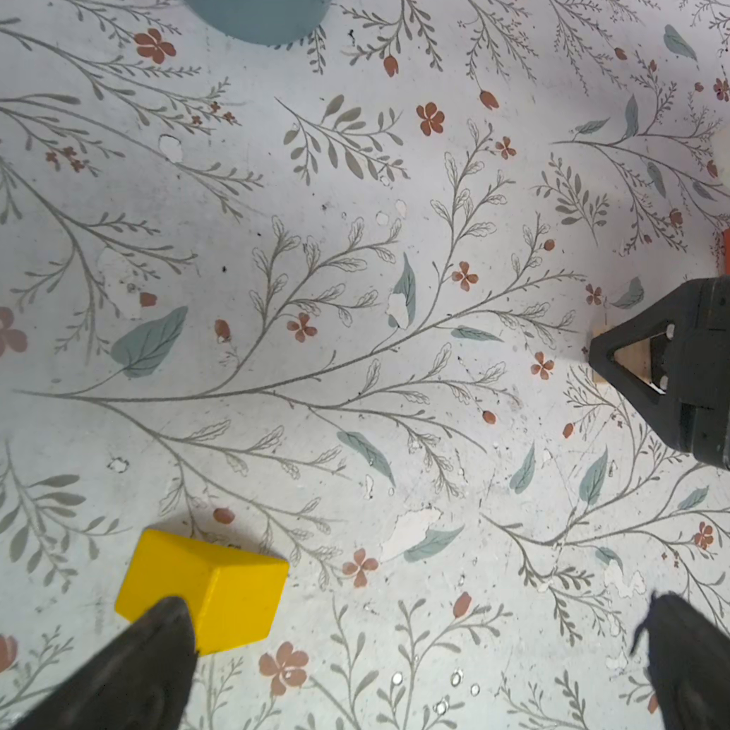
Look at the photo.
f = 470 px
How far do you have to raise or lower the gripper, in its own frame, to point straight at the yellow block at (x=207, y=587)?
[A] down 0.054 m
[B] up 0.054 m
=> [A]
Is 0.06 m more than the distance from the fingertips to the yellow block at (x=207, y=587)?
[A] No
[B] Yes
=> [A]
